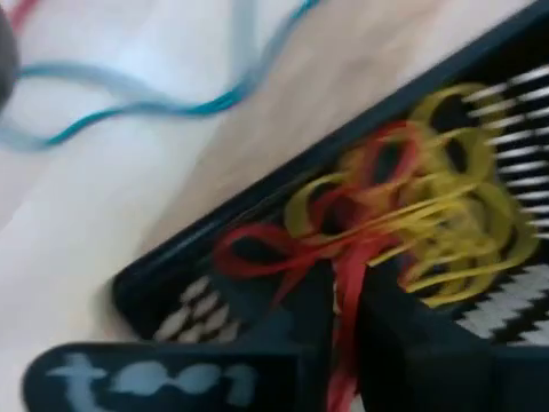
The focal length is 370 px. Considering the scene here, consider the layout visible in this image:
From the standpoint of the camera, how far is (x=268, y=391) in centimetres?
3.6

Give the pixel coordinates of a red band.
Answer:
(342, 286)

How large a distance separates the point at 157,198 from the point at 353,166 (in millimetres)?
77

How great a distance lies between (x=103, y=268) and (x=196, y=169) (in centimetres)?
5.2

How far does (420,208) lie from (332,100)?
5.7 cm

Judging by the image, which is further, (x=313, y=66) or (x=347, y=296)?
(x=313, y=66)

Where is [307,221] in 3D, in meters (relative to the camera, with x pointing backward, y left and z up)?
(-0.146, -0.013, -0.006)

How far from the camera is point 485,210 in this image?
6.01 inches

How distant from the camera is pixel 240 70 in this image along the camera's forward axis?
144 millimetres

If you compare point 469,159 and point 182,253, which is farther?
point 469,159

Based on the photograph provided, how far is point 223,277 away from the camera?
5.64 inches

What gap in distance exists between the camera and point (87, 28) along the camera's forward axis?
0.452 ft

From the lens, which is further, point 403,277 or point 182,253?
point 403,277

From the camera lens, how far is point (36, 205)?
0.143m

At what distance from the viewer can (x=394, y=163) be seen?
0.145 m

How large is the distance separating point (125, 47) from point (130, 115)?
24 millimetres

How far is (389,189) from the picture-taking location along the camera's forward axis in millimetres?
145

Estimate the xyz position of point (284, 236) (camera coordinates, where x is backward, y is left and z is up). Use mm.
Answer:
(-146, -4, -12)
